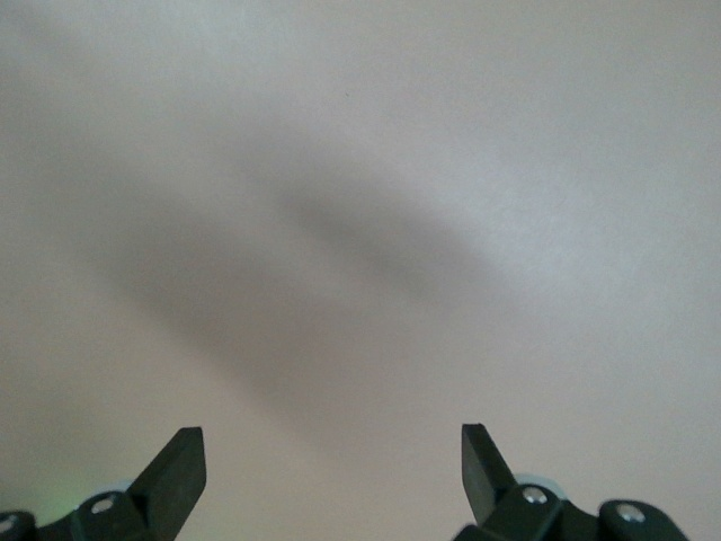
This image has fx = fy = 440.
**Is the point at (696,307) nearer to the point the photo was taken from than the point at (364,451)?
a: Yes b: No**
a

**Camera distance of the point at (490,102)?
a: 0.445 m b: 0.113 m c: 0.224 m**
a

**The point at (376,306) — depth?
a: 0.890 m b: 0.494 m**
b

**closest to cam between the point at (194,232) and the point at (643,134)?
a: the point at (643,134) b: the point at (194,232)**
a

